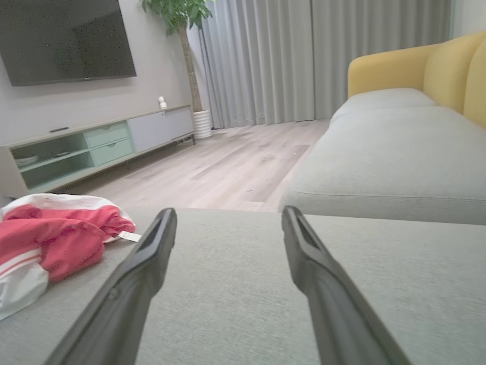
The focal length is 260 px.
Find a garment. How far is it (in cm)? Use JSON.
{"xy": [34, 243], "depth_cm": 36.2}
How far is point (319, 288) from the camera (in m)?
0.073
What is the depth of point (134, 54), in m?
2.894
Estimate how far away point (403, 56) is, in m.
2.250
